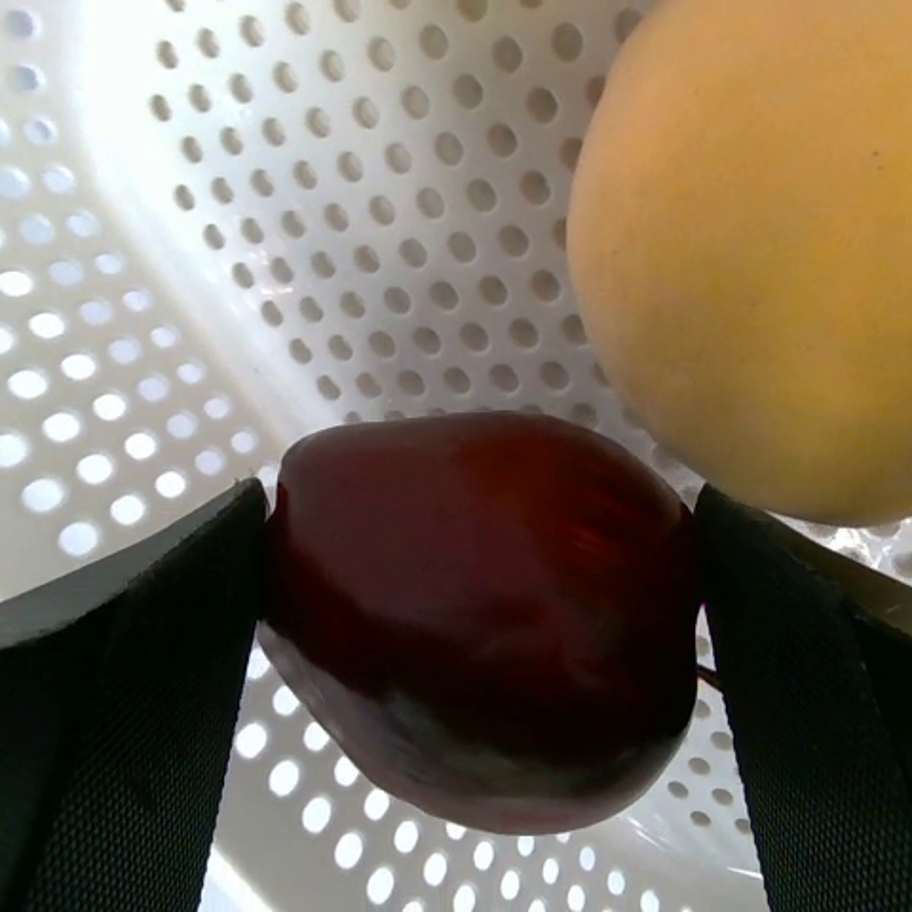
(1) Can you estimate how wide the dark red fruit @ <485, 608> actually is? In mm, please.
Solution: roughly 81 mm
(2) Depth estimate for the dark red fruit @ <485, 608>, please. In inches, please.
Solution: Roughly 4.8 in.
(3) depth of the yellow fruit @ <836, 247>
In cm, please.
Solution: Looks like 8.3 cm.
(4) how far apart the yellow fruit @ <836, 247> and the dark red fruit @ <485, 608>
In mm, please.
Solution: I'd say 75 mm.
